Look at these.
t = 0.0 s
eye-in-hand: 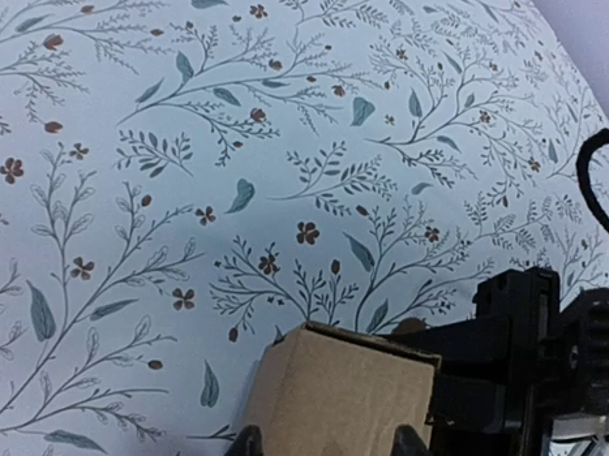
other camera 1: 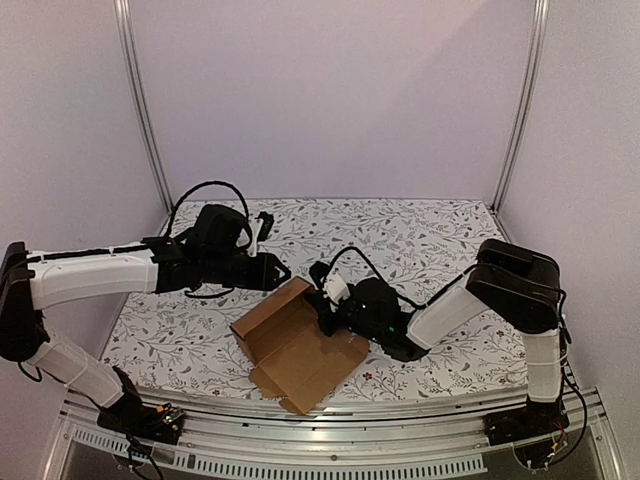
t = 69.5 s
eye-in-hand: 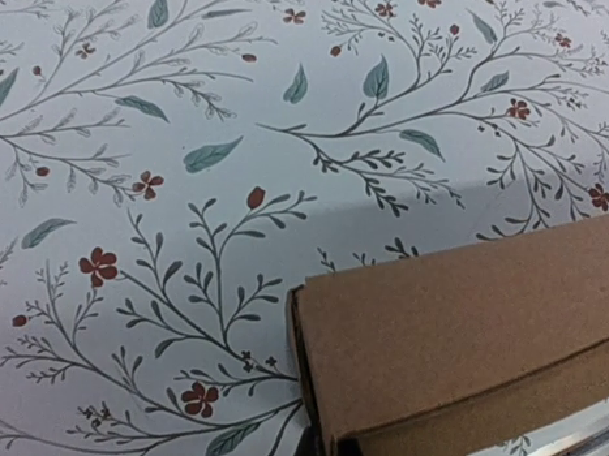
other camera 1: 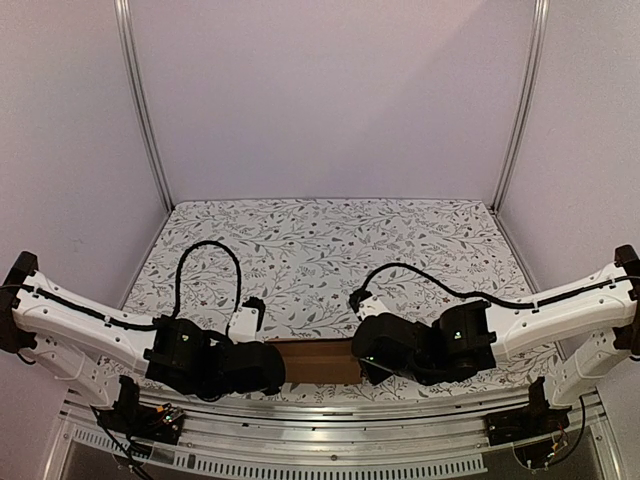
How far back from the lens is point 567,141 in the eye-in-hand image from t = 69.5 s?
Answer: Roughly 236 millimetres from the viewpoint.
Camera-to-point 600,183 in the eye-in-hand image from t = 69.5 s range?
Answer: About 229 millimetres from the camera.
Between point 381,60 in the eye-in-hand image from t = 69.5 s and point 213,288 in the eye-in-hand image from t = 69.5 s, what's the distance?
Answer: About 157 millimetres.
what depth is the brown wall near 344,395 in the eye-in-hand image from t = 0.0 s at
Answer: Its depth is about 136 millimetres.
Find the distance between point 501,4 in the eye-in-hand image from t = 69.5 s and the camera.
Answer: About 268 millimetres.
